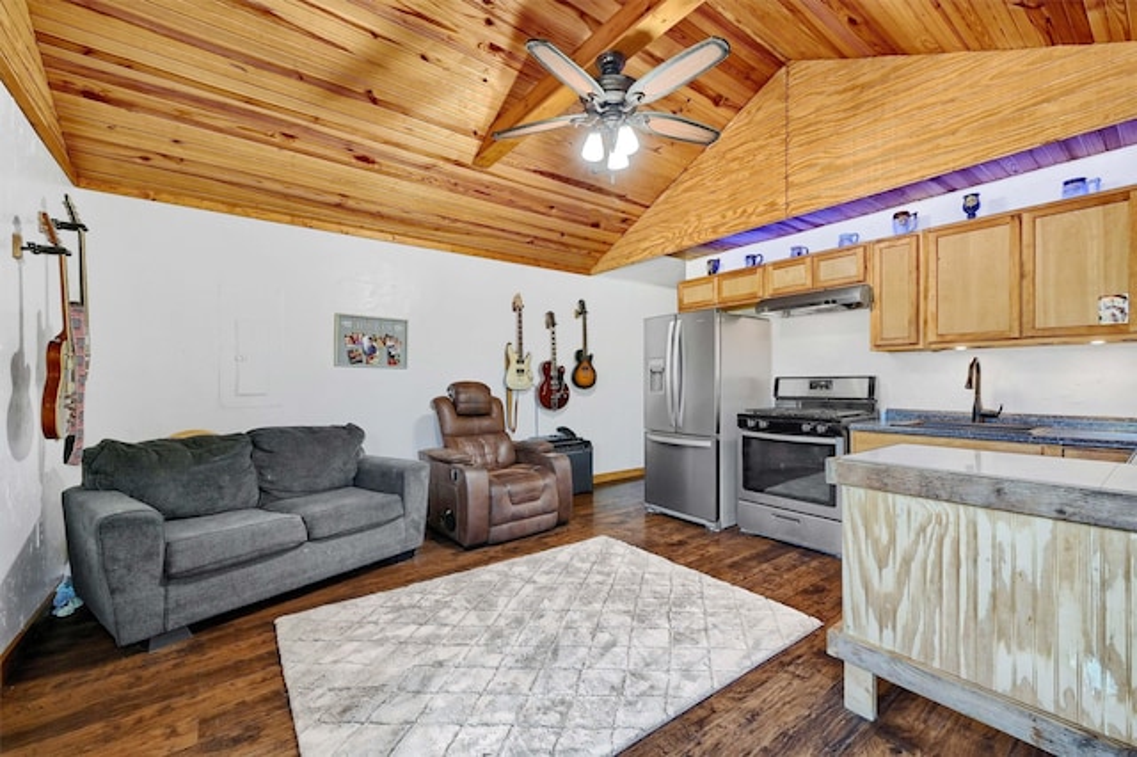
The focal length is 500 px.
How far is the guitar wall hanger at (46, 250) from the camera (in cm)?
213.7
